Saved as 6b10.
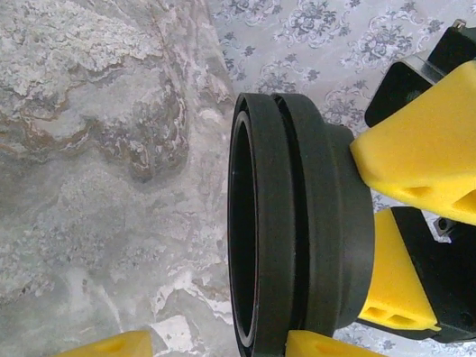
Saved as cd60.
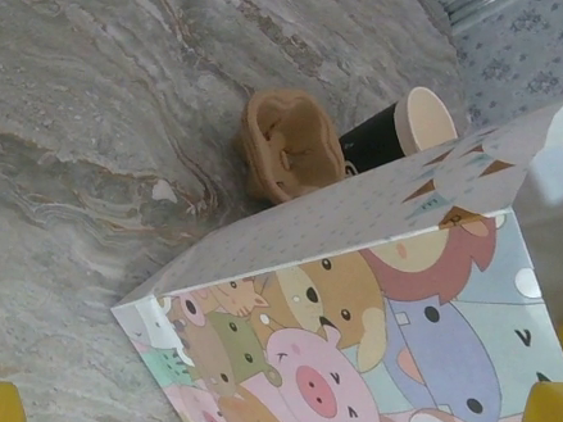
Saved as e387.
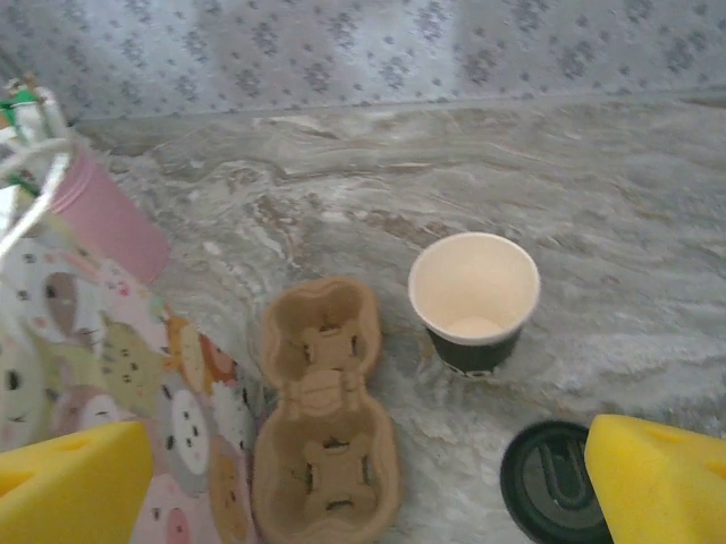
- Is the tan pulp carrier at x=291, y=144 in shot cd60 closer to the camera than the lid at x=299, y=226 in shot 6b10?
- No
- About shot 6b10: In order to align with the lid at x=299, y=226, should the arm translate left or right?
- Right
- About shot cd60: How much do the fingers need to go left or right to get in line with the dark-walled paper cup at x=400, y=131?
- Right by 12 cm
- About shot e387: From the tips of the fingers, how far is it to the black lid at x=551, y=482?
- 27 cm
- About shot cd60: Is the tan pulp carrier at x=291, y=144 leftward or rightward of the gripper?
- Right
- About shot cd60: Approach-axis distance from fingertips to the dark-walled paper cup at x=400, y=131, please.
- 38 cm
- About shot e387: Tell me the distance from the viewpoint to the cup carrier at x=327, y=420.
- 35 cm
